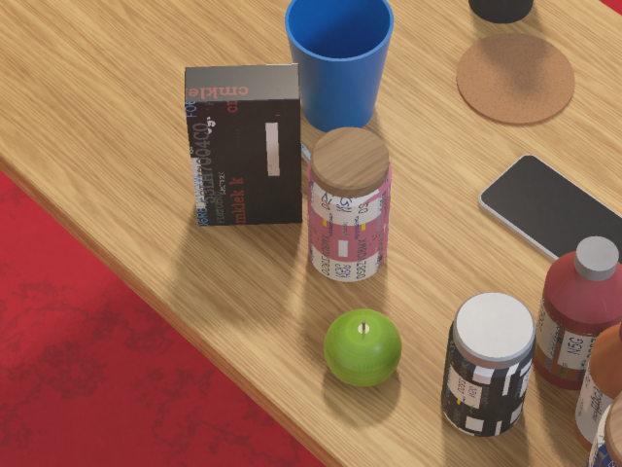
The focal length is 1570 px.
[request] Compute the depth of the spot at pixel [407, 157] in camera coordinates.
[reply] The depth of the spot at pixel [407, 157] is 134 centimetres.
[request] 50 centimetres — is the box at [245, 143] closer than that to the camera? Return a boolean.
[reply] false
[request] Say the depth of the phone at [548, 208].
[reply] The phone at [548, 208] has a depth from the camera of 130 centimetres.
